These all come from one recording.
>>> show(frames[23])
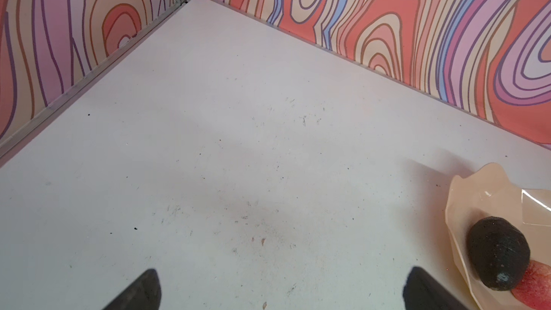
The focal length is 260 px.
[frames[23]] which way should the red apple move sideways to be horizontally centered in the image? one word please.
left
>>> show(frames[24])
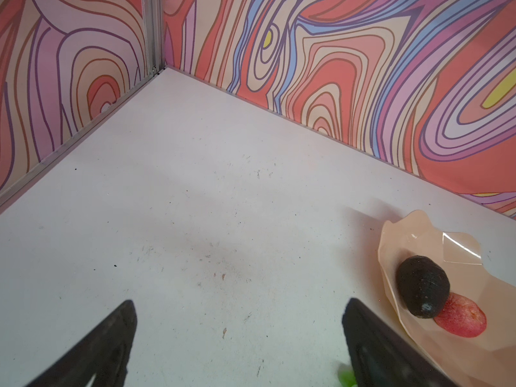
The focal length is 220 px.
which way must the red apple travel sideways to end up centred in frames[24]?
left
